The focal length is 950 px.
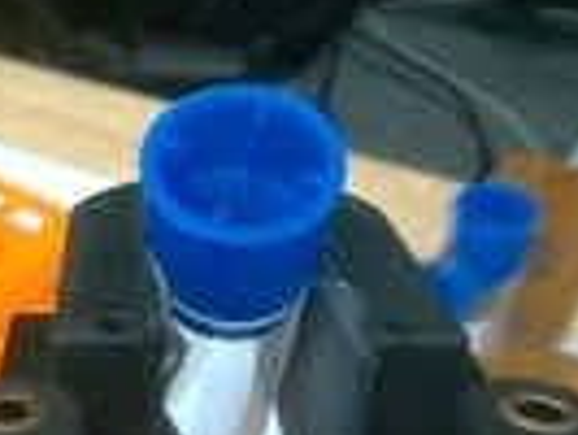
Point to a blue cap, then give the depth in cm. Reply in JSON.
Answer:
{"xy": [241, 206], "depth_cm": 7.4}

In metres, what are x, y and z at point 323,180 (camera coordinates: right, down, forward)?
(0.002, -0.003, 0.069)

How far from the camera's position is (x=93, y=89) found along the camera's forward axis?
535 millimetres

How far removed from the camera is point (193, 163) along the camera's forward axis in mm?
73

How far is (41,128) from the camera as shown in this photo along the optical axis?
19.72 inches

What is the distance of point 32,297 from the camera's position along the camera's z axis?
1.020 ft

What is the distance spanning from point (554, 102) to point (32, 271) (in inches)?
58.98

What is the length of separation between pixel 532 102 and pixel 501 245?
1.556 m

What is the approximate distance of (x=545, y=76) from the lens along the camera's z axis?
1.765 metres

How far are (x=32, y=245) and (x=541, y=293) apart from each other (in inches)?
6.46

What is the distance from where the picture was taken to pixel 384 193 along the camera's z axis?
45.2 cm

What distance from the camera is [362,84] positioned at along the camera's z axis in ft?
5.750

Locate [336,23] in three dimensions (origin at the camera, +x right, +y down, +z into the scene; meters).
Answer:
(0.084, -0.376, 1.879)

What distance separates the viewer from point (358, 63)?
71.68 inches
